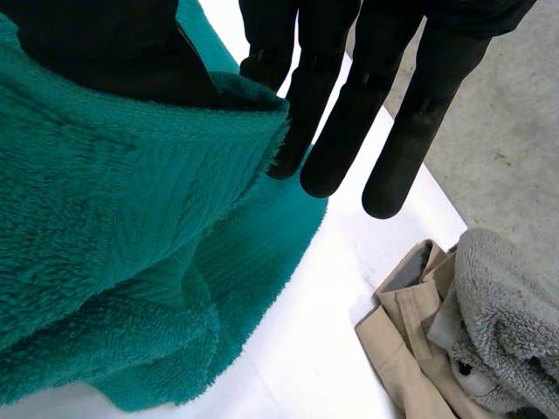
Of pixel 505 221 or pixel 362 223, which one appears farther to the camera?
pixel 505 221

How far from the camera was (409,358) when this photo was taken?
26.6 centimetres

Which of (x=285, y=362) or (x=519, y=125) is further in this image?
(x=519, y=125)

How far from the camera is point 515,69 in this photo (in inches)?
20.26

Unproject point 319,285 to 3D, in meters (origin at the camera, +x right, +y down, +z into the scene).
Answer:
(0.034, 0.063, 0.276)

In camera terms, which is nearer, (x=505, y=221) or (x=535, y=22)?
(x=535, y=22)

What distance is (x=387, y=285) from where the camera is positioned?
331 millimetres

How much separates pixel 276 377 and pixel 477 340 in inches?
5.14

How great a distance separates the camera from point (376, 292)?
1.035 feet

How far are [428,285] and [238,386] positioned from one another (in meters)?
0.18

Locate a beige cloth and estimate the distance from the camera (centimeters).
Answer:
(403, 341), 27.6 centimeters

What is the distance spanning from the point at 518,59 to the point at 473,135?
0.403ft

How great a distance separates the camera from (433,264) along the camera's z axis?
1.211ft

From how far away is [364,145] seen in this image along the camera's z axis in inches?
18.79

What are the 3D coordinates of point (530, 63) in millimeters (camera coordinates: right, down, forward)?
(375, -211, 502)

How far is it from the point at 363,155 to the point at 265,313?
296 millimetres

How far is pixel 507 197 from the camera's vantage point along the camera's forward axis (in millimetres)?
571

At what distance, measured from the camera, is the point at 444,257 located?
1.237 ft
